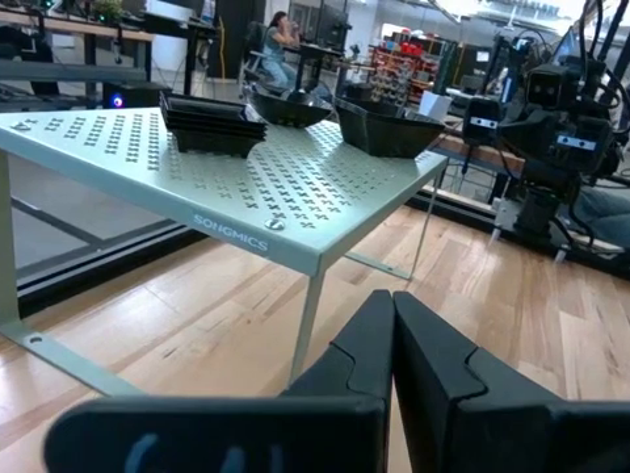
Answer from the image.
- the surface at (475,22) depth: 120.3 inches
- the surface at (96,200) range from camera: 93.6 inches
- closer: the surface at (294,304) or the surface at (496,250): the surface at (294,304)
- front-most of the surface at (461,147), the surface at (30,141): the surface at (30,141)
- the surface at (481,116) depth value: 22.7 inches
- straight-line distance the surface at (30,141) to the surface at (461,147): 60.2 inches
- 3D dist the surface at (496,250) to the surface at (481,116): 8.0 inches
